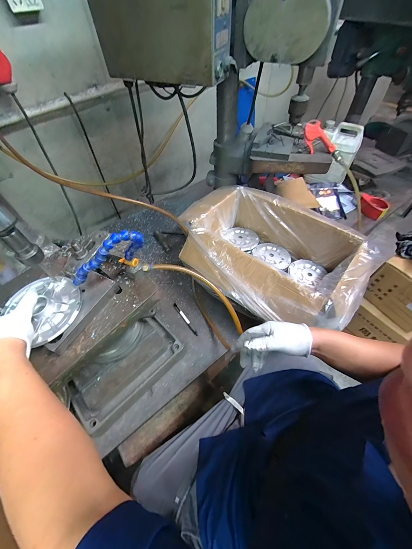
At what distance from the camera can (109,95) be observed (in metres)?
0.87

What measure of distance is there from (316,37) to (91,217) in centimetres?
110.1

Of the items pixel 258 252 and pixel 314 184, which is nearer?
pixel 258 252

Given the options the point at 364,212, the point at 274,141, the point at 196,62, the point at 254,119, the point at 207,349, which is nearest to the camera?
the point at 196,62

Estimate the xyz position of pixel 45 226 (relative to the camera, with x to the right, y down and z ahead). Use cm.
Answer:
(-80.1, -24.1, 112.7)

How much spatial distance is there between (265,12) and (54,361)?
2.718ft

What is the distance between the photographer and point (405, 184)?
4.657 feet

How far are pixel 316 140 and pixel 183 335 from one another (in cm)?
75.7

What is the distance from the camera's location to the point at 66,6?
2.191ft

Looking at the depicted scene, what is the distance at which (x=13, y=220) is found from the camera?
29.9 centimetres

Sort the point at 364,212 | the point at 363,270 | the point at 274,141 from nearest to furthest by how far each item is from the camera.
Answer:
the point at 363,270, the point at 274,141, the point at 364,212

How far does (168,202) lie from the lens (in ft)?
3.70

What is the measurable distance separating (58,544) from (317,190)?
1.18 meters

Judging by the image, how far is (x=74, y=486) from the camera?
22.3cm

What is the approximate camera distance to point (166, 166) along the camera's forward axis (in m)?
1.35

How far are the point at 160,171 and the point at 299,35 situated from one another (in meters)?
0.97

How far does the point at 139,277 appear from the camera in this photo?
0.47m

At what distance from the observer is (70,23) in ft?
2.29

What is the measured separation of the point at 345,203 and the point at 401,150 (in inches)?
30.73

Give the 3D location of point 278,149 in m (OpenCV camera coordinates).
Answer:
(0.239, -0.409, 0.742)

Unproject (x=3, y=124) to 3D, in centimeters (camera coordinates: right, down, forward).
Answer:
(-65.3, -48.4, 72.9)

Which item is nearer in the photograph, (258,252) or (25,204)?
(258,252)
